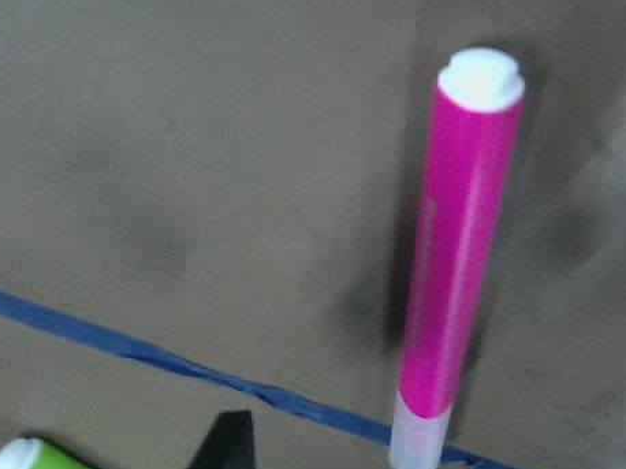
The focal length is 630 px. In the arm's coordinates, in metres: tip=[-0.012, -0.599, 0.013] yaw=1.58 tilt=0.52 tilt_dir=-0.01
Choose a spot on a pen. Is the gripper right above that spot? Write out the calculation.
Pen: at (462, 278)
Spot straight below the gripper: (443, 410)
Offset right in the picture: about 0.003 m
Offset up in the picture: about 0.048 m
Picture right, in the arm's axes = (cos(yaw), sin(yaw)) = (cos(1.58), sin(1.58)) = (-0.009, 1.000)
Picture up, in the arm's axes = (-sin(yaw), cos(yaw)) = (-1.000, -0.009)
Move = offset right * picture right + offset up * picture up = 0.003 * (-0.009, 1.000) + 0.048 * (-1.000, -0.009) = (-0.048, 0.003) m
Target = tip + move = (-0.012, -0.599) + (-0.048, 0.003) = (-0.060, -0.596) m
Distance to move = sqrt((-0.048)^2 + 0.003^2) = 0.048 m
Lined up (within 0.02 m)? 0.048 >= 0.02, so no
